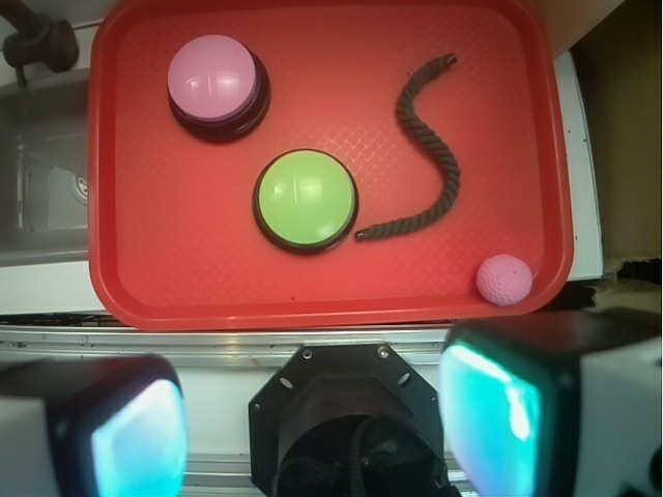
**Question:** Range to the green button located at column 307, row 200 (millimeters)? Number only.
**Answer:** 263

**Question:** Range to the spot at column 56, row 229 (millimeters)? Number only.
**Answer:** 306

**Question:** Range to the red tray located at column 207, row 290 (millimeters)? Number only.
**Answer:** 295

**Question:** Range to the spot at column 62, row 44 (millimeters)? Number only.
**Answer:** 286

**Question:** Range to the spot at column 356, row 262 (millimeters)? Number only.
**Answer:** 292

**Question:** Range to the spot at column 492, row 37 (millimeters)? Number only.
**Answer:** 296

